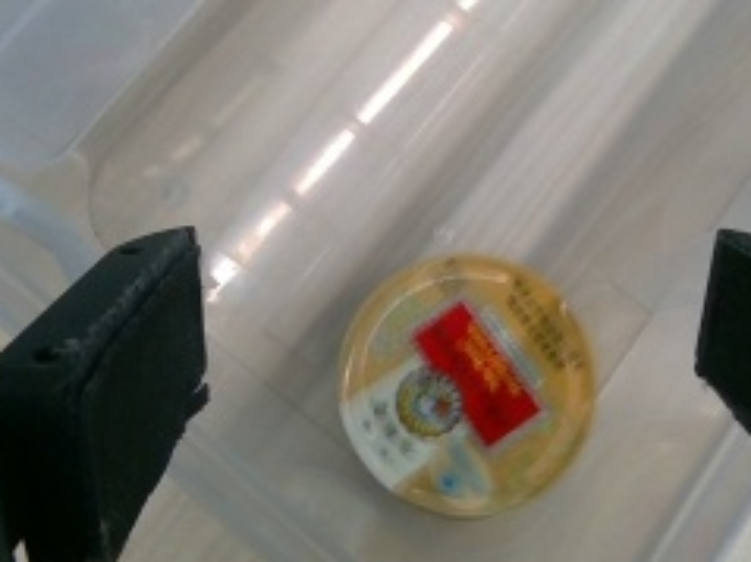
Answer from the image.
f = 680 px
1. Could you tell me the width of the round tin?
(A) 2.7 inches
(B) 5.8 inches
(A) 2.7 inches
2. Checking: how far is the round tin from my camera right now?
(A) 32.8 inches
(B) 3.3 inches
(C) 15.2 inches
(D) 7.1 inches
(D) 7.1 inches
